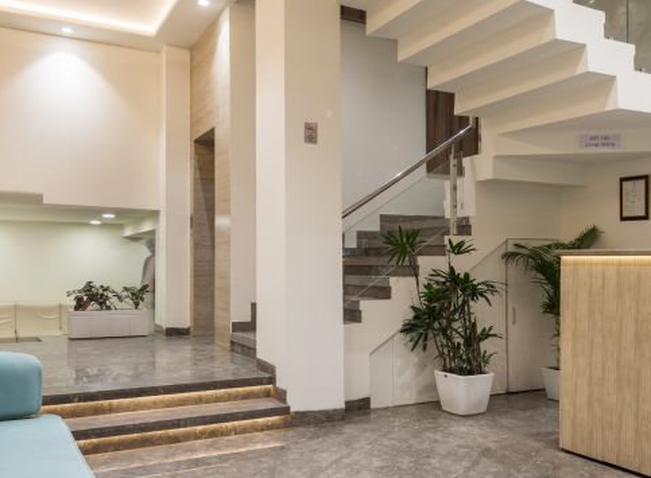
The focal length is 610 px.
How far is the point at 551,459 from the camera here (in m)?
3.88

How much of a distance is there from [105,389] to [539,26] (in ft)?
13.3

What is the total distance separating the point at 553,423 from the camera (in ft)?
15.7

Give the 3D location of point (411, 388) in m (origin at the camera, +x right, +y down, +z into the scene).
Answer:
(0.76, 1.33, 5.41)

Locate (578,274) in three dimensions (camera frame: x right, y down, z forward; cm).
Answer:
(168, 24, 407)

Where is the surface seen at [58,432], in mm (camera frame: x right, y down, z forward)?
(-1227, 894, 2781)

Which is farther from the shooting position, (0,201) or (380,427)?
(0,201)

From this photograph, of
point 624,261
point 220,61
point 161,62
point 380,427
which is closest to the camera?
point 624,261

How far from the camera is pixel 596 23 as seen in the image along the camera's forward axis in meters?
4.44

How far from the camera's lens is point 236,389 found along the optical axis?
4.89 m

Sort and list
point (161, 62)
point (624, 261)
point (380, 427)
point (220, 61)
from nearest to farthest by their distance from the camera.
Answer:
point (624, 261), point (380, 427), point (220, 61), point (161, 62)

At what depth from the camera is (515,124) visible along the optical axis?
5399 mm

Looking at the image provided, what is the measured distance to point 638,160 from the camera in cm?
595

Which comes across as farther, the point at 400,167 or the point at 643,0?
the point at 400,167

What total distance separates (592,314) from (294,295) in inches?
83.1

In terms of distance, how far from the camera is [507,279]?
237 inches

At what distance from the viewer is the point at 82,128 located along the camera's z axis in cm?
771

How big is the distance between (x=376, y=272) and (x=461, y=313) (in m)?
0.82

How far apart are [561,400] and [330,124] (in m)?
2.66

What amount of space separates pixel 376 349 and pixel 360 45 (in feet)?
14.3

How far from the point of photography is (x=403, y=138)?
8080 mm

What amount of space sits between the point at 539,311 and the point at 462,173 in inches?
63.2
